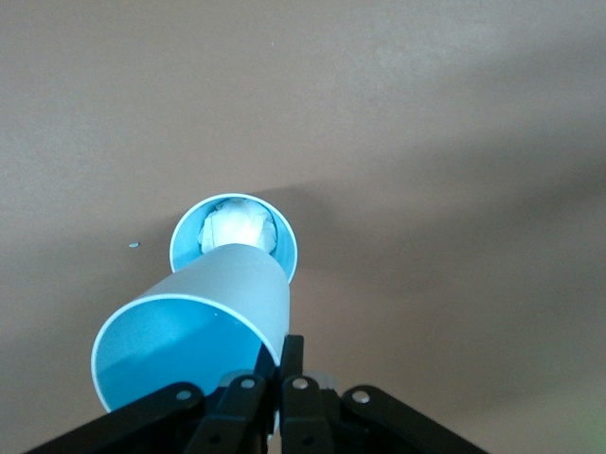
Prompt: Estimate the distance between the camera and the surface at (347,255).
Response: Roughly 31.7cm.

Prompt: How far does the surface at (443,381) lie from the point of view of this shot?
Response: Roughly 35.6cm.

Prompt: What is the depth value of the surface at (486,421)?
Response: Roughly 37.3cm.

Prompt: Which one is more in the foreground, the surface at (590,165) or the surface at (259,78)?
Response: The surface at (259,78).

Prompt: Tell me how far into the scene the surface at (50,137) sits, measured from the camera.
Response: Roughly 26.9cm.

